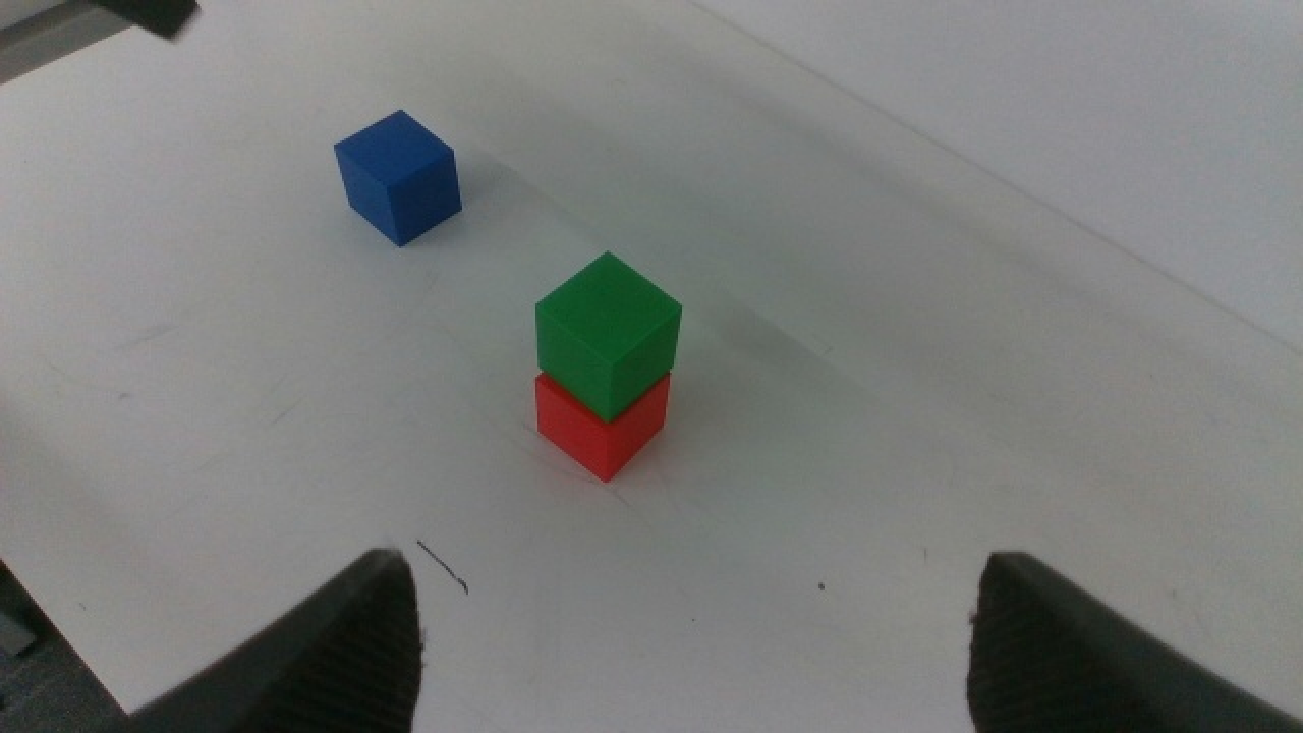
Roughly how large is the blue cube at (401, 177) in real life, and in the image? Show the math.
Physical span ≈ 6.8 cm
Opposite edges: (374, 126), (428, 228)
Apparent span = sqrt((428 - 374)^2 + (228 - 126)^2) = 115 px
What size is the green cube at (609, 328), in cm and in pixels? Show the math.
Physical span ≈ 6.9 cm
Opposite edges: (562, 386), (649, 281)
Apparent span = sqrt((649 - 562)^2 + (386 - 281)^2) = 136 px
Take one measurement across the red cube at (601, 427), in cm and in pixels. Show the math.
Physical span ≈ 6.6 cm
Opposite edges: (537, 426), (659, 428)
Apparent span = sqrt((659 - 537)^2 + (428 - 426)^2) = 122 px
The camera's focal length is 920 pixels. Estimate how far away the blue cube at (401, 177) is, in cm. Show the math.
Distance from the camera = focal length * physical span / apparent span = 920 * 6.8 / 115 = 54.4 cm
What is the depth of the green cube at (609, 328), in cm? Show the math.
Distance from the camera = focal length * physical span / apparent span = 920 * 6.9 / 136 = 46.7 cm
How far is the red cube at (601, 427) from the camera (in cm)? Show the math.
Distance from the camera = focal length * physical span / apparent span = 920 * 6.6 / 122 = 49.8 cm
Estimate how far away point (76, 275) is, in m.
0.548
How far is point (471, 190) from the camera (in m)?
0.604
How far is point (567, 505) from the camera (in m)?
0.485
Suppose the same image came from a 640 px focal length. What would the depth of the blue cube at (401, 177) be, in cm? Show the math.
Distance from the camera = focal length * physical span / apparent span = 640 * 6.8 / 115 = 37.8 cm
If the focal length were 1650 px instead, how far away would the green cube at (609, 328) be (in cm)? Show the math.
Distance from the camera = focal length * physical span / apparent span = 1650 * 6.9 / 136 = 83.7 cm
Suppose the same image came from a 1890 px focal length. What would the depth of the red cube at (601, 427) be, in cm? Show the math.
Distance from the camera = focal length * physical span / apparent span = 1890 * 6.6 / 122 = 102.2 cm
